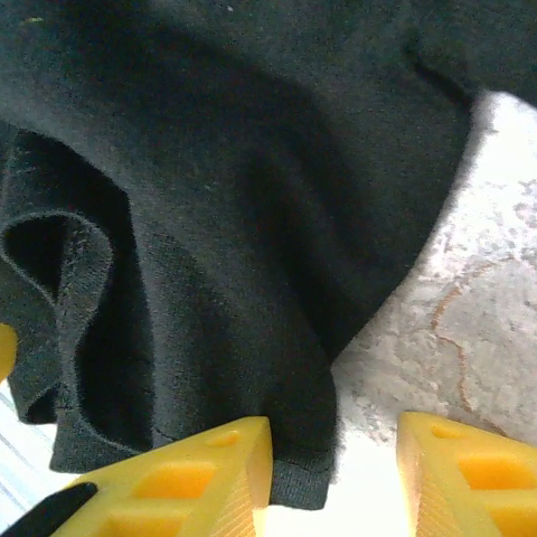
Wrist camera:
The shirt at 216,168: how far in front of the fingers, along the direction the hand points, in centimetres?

approx. 1 cm

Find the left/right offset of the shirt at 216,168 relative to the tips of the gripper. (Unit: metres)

left 0.02 m

